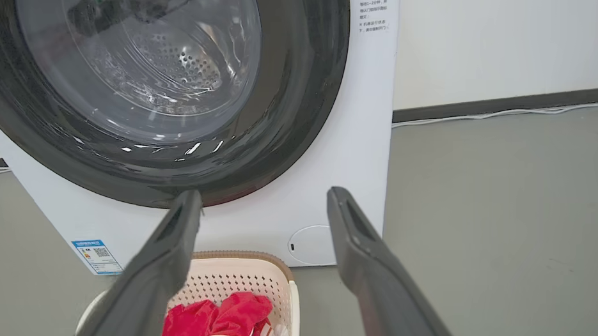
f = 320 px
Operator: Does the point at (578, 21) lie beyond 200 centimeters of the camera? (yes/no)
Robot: no
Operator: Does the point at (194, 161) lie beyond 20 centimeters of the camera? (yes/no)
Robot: yes
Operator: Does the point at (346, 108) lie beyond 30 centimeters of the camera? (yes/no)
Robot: yes
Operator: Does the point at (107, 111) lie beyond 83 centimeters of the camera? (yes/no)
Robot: no
